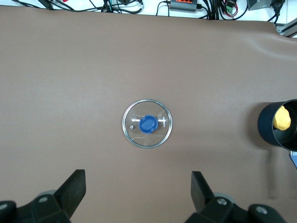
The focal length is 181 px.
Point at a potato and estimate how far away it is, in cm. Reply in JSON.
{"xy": [282, 117], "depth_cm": 61.2}
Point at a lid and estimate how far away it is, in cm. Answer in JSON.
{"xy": [147, 123], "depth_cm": 58.2}
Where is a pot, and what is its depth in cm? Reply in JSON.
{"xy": [271, 128], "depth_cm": 57.8}
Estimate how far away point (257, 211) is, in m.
0.094
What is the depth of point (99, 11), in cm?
63.7
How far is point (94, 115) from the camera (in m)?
0.627
